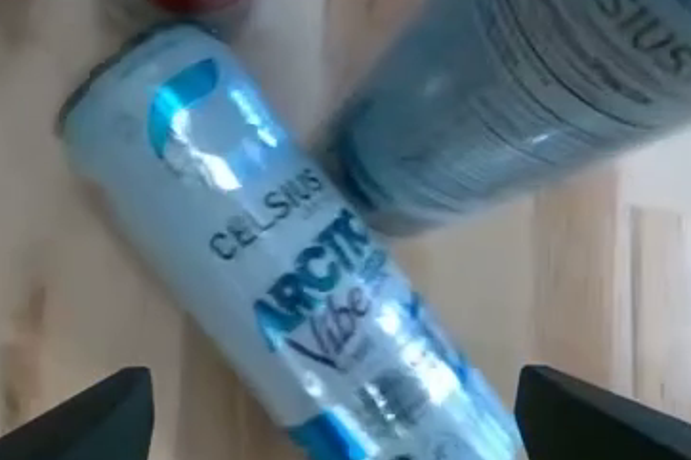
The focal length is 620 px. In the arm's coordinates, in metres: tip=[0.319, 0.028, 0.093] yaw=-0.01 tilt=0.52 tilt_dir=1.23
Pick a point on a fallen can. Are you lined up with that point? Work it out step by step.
Fallen can: at (293, 354)
Going straight down, the gripper lands at: (284, 382)
Offset right in the image ~ 0.002 m
Offset up in the image ~ 0.007 m
Image right, in the arm's axes = (cos(yaw), sin(yaw)) = (cos(-0.01), sin(-0.01)) = (1.000, -0.010)
Image up, in the arm's axes = (-sin(yaw), cos(yaw)) = (0.010, 1.000)
Move = offset right * image right + offset up * image up = 0.002 * (1.000, -0.010) + 0.007 * (0.010, 1.000) = (0.002, 0.007) m
Target = tip + move = (0.319, 0.028) + (0.002, 0.007) = (0.321, 0.035) m
Length of the move = sqrt(0.002**2 + 0.007**2) = 0.007 m
Lined up (within 0.02 m)? 0.007 < 0.02, so yes
